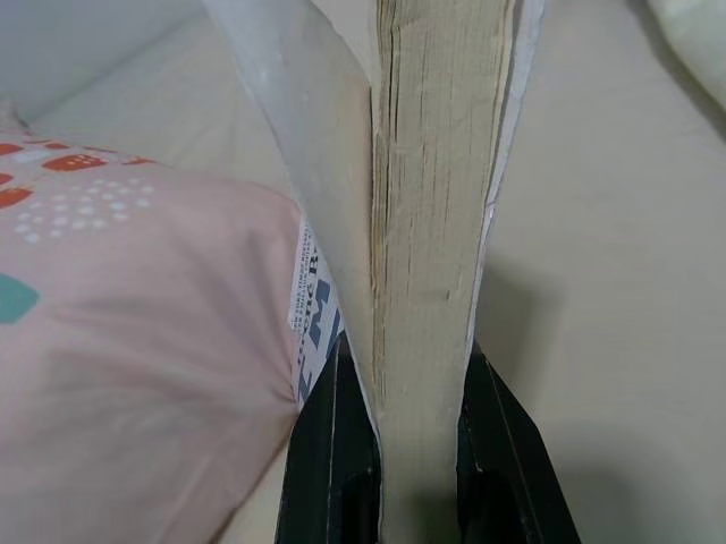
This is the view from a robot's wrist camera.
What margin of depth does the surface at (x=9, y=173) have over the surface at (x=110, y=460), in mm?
97 millimeters
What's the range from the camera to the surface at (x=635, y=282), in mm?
203 millimeters
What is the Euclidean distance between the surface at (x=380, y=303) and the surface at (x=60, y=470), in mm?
167 millimeters
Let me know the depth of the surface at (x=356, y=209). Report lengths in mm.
69 millimeters
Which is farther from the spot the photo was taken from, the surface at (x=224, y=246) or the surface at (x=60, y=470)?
the surface at (x=224, y=246)
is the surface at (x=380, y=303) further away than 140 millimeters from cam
no
